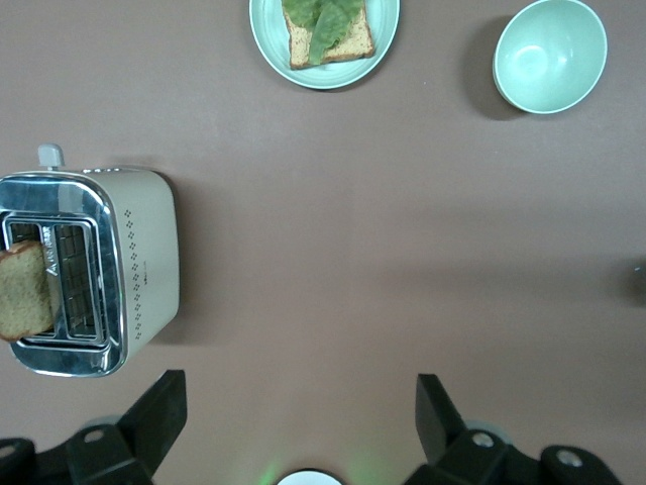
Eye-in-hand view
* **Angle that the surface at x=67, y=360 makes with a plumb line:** 85 degrees
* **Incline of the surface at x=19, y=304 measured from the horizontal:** 61 degrees
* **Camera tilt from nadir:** 13 degrees
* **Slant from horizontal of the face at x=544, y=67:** 12 degrees
